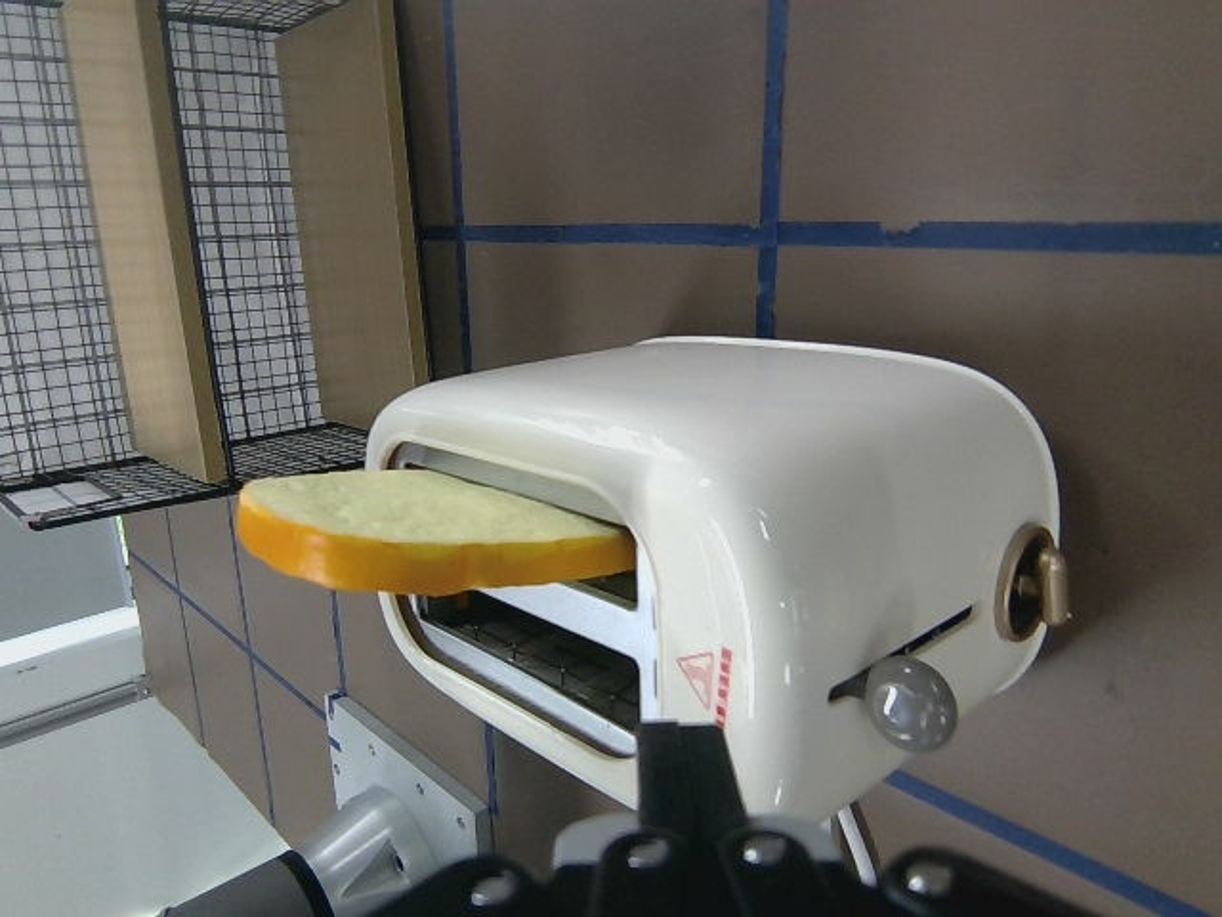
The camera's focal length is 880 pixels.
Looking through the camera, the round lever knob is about 21.9 centimeters away.
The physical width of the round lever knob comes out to 2.1 centimeters.
